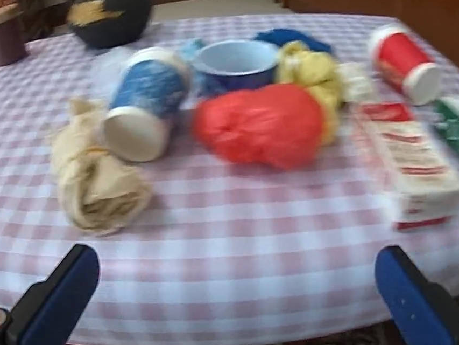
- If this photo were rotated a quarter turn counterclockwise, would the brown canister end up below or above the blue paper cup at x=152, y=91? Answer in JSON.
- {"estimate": "below"}
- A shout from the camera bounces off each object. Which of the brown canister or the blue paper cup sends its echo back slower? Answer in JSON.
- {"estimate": "the brown canister"}
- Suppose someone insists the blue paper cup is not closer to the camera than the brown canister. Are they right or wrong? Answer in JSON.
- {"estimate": "wrong"}
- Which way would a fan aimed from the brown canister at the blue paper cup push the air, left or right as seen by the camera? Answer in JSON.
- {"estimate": "right"}
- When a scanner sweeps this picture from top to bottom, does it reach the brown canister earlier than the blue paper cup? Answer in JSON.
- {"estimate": "yes"}
